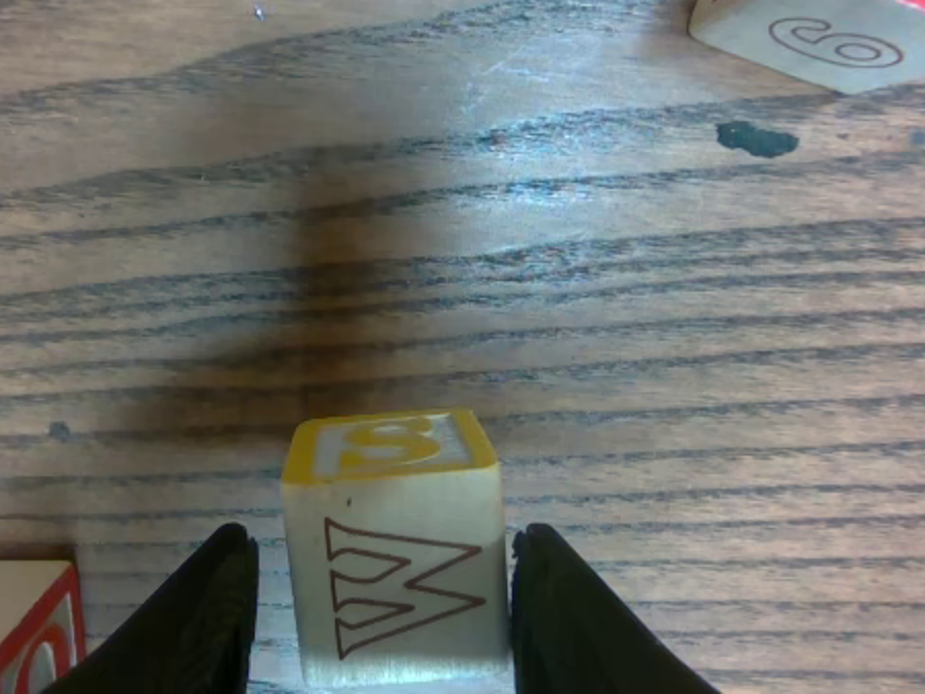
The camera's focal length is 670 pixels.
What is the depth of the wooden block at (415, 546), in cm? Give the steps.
True span: about 2.7 cm
Edge pixels: (290, 556), (503, 540)
Span in pixels = sqrt((503 - 290)^2 + (556 - 540)^2) = 214 px
Depth = focal length * true span / span in pixels = 670 * 2.7 / 214 = 8.5 cm
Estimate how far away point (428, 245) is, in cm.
11.2
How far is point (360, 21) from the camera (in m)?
0.106
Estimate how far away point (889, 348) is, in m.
0.113
